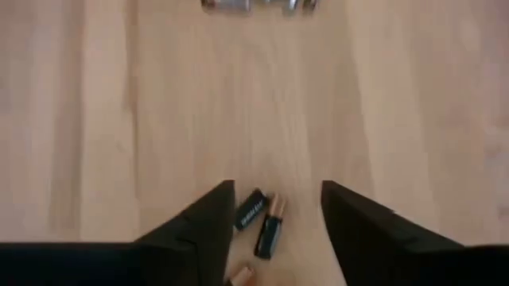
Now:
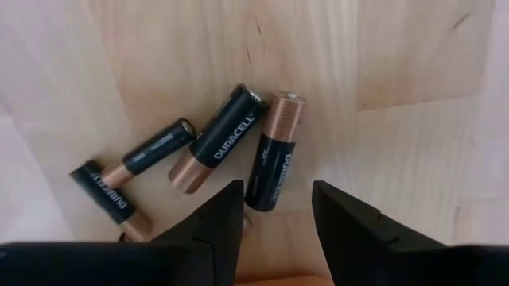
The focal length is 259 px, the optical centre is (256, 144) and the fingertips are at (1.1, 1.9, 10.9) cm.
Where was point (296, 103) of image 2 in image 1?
[284, 196]
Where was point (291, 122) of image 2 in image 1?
[280, 208]
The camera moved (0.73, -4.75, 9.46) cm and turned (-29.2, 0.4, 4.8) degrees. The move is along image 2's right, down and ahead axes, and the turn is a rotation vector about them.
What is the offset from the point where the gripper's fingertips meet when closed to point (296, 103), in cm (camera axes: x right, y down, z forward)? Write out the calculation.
Same point in image 1: (284, 196)
Lens distortion: small
With the camera's turn undone = (284, 196) rotated by (29.2, -0.4, -4.8) degrees = (282, 58)
Disparity in y = 58 - 103 = -45 px
Pixels from centre = 58 - 144 = -86 px
Depth = (focal length * move down - pixels from centre * move ahead) / disparity = (259 * (-4.75) - (-86) * 9.46) / (-45) = (-1230.25 - (-813.56)) / (-45) = -416.69 / (-45) = 9.3 cm
Right of the camera = (x - centre x) * depth / focal length = (296 - 256) * 9.3 / 259 = 1.4 cm
Down from the camera = (y - centre y) * depth / focal length = (103 - 144) * 9.3 / 259 = -1.5 cm
Offset = (right, down, depth) - fingertips = (1.4, -1.5, 9.3) - (1.1, 1.9, 10.9) = (0.3, -3.4, -1.6) cm
Would closing now pinch that exact spot? no
